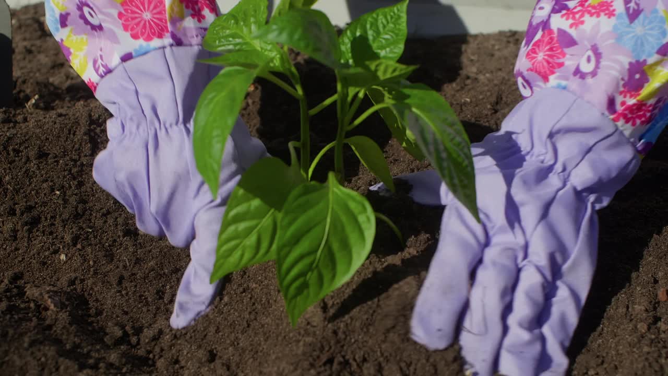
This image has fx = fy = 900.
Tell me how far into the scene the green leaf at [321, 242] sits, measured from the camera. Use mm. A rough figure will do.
Around 565mm.
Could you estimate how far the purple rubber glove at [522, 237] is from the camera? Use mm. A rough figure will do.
Around 609mm.
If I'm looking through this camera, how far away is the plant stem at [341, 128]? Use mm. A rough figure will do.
Around 626mm.
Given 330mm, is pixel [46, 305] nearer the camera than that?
No.
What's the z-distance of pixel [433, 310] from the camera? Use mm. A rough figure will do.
Around 598mm.
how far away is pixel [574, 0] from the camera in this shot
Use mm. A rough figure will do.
Around 665mm.
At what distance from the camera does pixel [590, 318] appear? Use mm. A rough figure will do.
Around 659mm.
